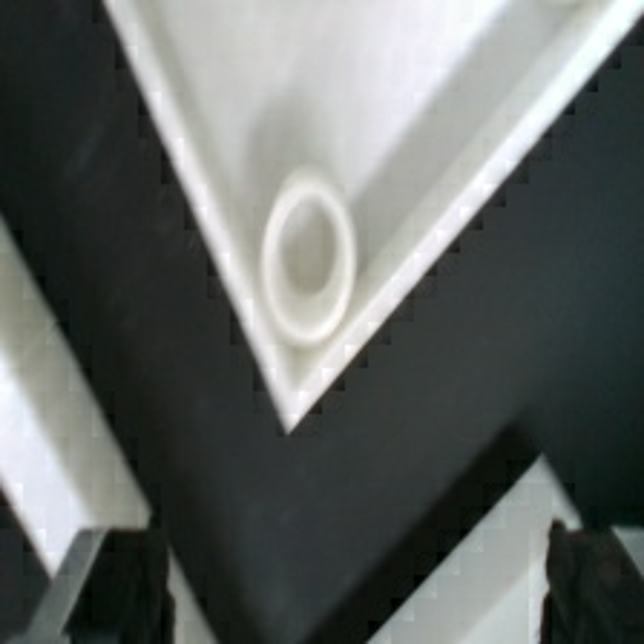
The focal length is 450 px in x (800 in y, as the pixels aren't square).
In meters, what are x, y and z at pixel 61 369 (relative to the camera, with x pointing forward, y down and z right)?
(0.179, 0.012, -0.104)

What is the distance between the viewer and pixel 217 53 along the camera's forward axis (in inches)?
6.72

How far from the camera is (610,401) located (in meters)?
0.20

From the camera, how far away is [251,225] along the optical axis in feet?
0.59

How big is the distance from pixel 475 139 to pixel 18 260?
18.0 centimetres

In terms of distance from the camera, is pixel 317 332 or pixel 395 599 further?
pixel 395 599

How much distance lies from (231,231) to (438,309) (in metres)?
0.09

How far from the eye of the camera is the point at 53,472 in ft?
0.55

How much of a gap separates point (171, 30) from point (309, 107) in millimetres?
53

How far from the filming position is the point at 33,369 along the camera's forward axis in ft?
0.55

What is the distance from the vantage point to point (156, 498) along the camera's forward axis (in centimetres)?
20.0

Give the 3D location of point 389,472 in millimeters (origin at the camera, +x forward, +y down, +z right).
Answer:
(204, 39, 28)

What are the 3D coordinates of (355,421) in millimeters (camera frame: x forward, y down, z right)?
(199, 26, 12)

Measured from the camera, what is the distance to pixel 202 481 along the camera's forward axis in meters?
0.20

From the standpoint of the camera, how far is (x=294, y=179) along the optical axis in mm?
169

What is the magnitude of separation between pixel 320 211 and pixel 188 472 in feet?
0.28

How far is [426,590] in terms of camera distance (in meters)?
0.21

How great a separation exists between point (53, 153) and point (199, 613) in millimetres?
124

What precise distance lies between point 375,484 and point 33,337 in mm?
142

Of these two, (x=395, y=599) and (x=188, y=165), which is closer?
(x=188, y=165)
